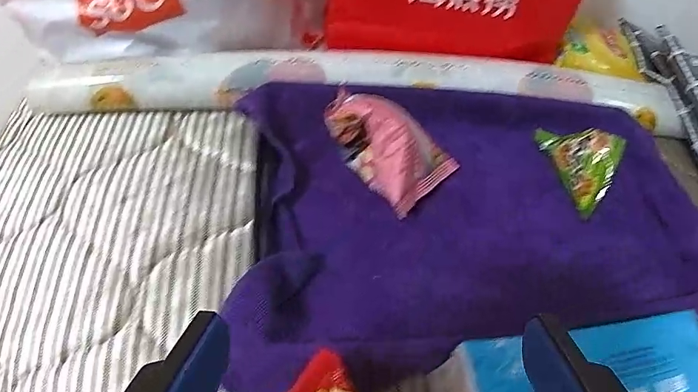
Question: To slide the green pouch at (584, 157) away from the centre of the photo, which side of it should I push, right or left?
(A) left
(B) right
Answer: (A)

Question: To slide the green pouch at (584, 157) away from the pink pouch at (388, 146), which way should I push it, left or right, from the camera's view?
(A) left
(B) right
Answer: (B)

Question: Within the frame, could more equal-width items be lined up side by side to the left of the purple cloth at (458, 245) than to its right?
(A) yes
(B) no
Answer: (A)

